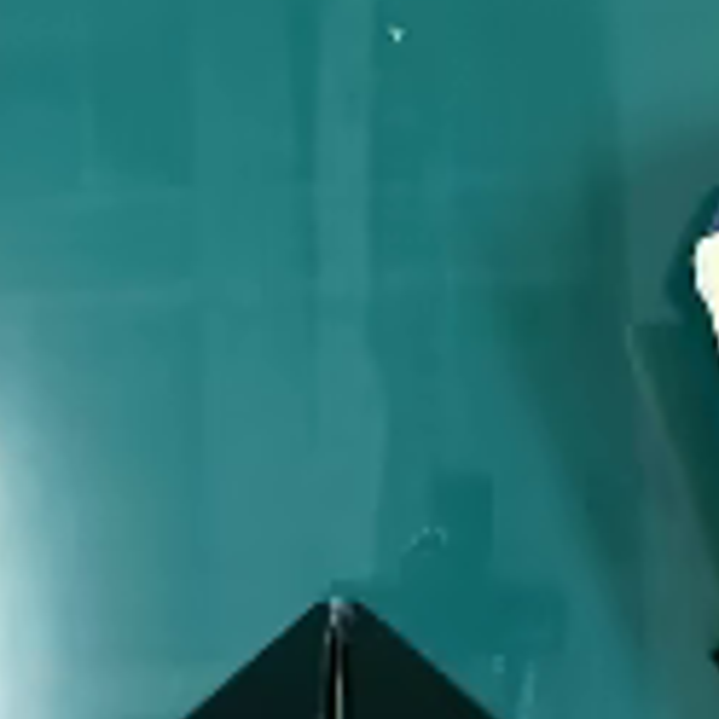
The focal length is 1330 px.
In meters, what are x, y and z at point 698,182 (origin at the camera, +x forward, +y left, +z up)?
(0.425, -0.105, 0.054)

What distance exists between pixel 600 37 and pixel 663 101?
28mm

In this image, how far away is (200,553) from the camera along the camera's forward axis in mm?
410

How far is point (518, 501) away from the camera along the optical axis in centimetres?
41.2

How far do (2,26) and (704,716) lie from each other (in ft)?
1.016

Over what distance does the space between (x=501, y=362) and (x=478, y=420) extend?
0.019 m

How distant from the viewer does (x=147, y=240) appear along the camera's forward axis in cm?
42.4

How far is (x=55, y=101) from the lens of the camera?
430mm

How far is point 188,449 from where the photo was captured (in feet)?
1.360

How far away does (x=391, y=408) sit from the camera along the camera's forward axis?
416mm

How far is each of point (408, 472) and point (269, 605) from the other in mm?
60

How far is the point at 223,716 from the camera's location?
0.422 feet

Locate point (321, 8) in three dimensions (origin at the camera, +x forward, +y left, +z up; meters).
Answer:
(0.433, 0.012, 0.112)

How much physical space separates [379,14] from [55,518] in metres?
0.191

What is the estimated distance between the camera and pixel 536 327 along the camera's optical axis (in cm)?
41.9

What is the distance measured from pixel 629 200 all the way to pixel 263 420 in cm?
13.3

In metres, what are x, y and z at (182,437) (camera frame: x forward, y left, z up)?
(0.415, 0.056, -0.025)

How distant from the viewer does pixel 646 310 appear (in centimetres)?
41.9
